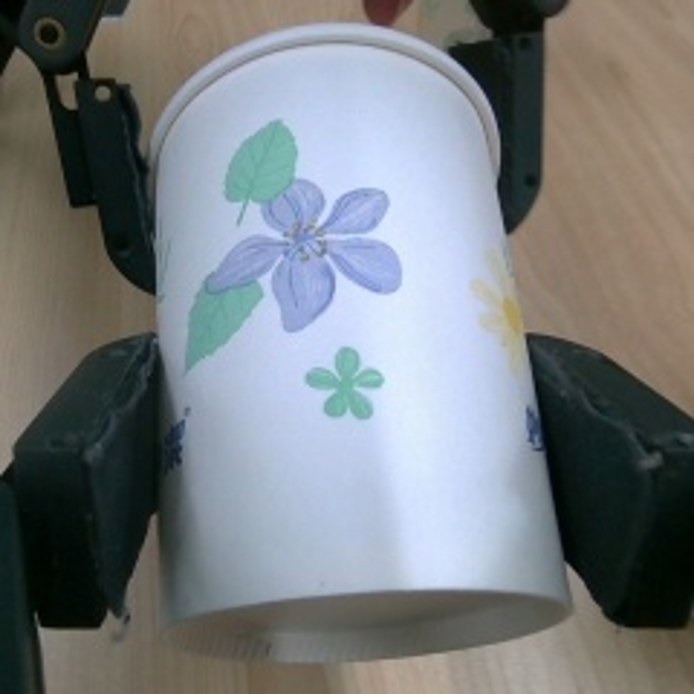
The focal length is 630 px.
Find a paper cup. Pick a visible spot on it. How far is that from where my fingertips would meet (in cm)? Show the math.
Where the fingertips would meet: at (337, 383), depth ≈ 11.2 cm
Paper cup: at (360, 527), depth ≈ 6.7 cm
Ahead = object depth − fingertip depth = 6.7 − 11.2 = -4.5 cm
Right of the fingertips ≈ -0.1 cm
Down from the fingertips ≈ 1.3 cm
Total distance = √(ahead² + right² + down²) = √((-4.5)² + (-0.1)² + 1.3²) = 4.7 cm
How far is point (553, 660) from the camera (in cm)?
18.0
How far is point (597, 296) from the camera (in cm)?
25.4
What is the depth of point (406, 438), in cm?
7.1
